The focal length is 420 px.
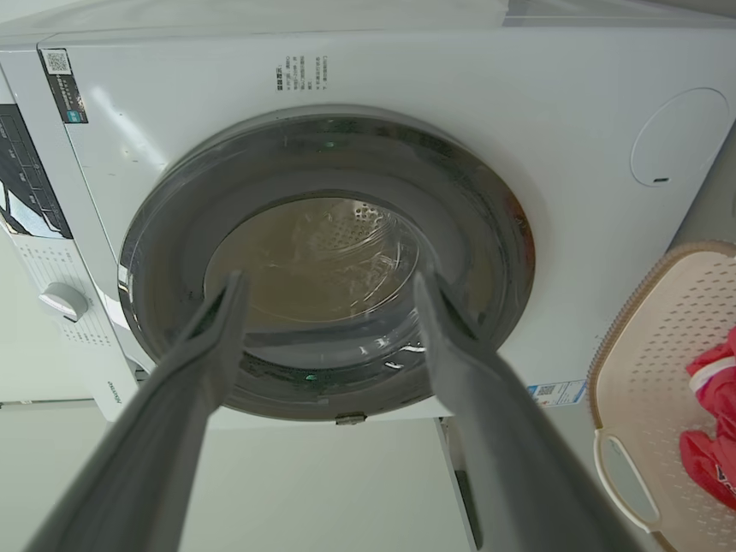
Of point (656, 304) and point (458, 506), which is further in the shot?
point (458, 506)

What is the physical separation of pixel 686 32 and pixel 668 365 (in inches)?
15.03

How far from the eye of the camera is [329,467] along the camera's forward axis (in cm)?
140.4

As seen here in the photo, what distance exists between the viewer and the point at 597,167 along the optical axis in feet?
1.611

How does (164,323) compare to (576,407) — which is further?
(576,407)

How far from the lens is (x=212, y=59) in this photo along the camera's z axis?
35.3 cm

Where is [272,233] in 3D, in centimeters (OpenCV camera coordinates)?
(-12.7, -5.7, 54.5)

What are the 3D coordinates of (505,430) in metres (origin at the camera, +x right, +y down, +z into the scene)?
(0.022, 0.025, 0.072)

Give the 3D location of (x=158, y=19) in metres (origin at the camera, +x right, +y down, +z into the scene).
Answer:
(-0.210, -0.259, 0.392)

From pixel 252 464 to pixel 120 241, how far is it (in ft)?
3.721

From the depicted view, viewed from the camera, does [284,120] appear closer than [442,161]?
Yes

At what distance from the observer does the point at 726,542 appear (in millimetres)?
453

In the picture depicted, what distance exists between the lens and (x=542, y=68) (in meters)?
0.409

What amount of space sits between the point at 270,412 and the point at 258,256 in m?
0.250

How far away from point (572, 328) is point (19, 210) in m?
0.754

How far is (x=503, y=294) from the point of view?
0.546 m

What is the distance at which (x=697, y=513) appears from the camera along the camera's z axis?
48.8 cm

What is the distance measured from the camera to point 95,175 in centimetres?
40.6

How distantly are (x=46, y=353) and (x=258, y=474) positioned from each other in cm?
85.8

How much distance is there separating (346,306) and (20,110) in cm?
45.9

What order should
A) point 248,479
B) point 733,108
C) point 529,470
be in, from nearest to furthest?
point 529,470 → point 733,108 → point 248,479

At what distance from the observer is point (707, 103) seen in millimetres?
465

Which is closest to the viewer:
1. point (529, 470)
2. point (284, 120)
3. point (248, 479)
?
point (529, 470)
